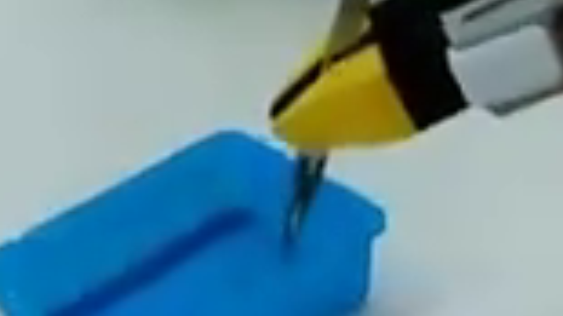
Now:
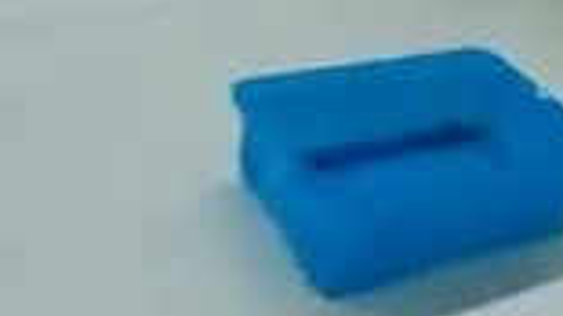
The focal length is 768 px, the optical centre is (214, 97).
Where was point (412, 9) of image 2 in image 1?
[159, 75]
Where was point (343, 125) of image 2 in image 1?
[105, 256]
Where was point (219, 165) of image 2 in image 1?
out of view
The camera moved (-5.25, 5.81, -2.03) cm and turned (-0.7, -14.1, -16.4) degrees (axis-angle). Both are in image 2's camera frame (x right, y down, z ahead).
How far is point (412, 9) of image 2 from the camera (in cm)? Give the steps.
Same point in image 1: (159, 75)
Lens distortion: too large to triangulate
Depth ≈ 62.1 cm
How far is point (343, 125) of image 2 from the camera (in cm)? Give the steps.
Same point in image 1: (105, 256)
Lens distortion: small
Corrected for the turn = (105, 256) rotated by (0.7, 14.1, 16.4) degrees = (254, 235)
Disparity in y = 235 - 125 = 110 px
Pixels from centre = 235 - 97 = 138 px
Depth = (focal length * move down - pixels from centre * move ahead) / disparity = (768 * 5.81 - 138 * (-2.03)) / 110 = (4462.08 - (-280.14)) / 110 = 4742.22 / 110 = 43.1 cm
